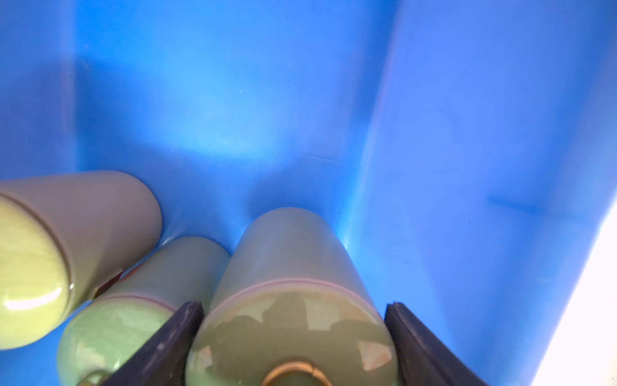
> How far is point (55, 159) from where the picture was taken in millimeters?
Somewhere near 175 mm.
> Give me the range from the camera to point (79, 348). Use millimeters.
I'd say 110 mm.
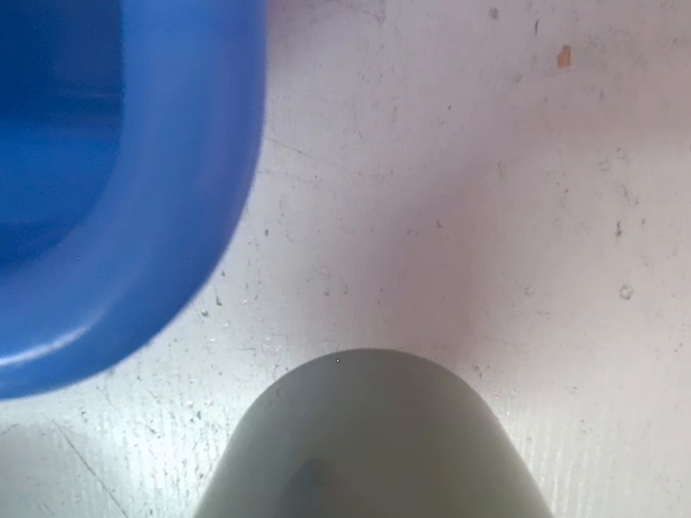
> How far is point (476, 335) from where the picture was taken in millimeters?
Somewhere near 213 mm.
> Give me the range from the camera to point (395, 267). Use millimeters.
I'd say 212 mm.
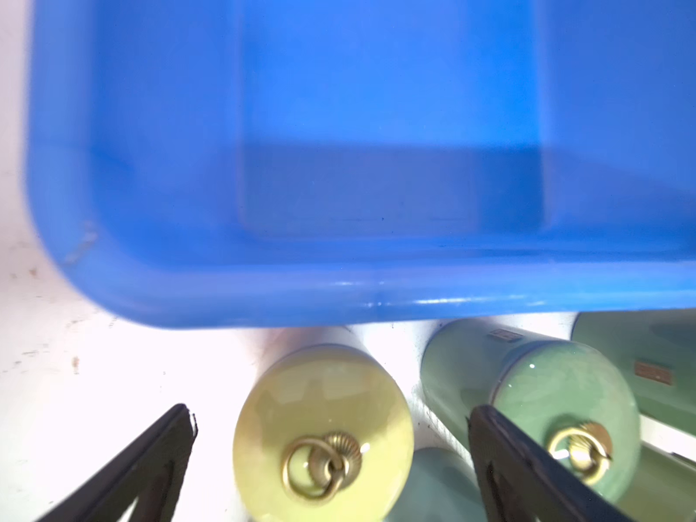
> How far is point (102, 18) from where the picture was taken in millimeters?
Somewhere near 90 mm.
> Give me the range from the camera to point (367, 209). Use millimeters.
I'd say 219 mm.
